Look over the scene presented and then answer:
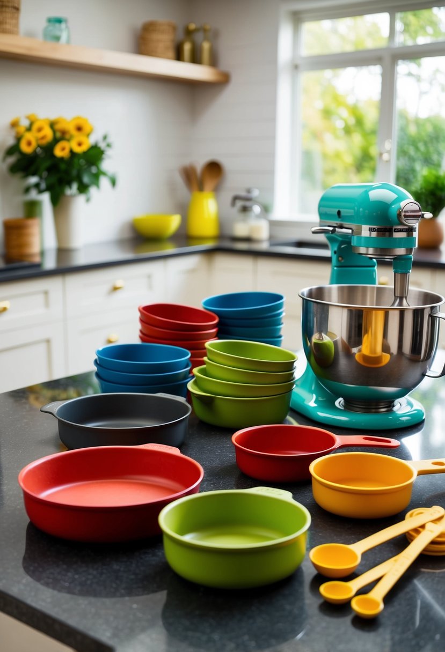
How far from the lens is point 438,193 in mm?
3244

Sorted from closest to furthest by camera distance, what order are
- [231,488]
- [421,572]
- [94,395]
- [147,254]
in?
[421,572] < [231,488] < [94,395] < [147,254]

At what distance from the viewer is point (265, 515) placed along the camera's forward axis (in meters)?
0.84

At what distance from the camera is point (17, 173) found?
3.29m

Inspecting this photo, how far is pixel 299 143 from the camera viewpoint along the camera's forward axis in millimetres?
4090

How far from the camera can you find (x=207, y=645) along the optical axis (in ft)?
2.15

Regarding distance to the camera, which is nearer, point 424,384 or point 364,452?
point 364,452

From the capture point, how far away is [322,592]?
2.39 feet

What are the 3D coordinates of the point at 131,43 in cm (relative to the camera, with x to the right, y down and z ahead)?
(-49, -152, 382)

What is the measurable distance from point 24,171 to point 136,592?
2728 millimetres

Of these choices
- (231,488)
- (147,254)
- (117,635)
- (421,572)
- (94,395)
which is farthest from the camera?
(147,254)

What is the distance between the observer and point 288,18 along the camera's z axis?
3.90 metres

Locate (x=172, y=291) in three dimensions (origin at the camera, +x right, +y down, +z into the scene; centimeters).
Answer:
(-24, -17, 343)

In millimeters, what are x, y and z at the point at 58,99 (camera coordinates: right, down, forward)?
(-802, -1104, 3469)

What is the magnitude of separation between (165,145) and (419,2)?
155cm

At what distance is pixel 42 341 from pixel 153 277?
681 mm

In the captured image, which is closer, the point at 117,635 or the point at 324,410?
the point at 117,635

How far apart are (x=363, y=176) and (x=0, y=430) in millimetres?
3073

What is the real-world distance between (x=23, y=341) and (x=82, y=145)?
0.93 metres

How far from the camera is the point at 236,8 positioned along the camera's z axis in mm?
3963

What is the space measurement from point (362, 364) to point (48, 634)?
2.28 ft

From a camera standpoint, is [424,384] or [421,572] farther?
[424,384]

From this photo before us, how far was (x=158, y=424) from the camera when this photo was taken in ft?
3.72
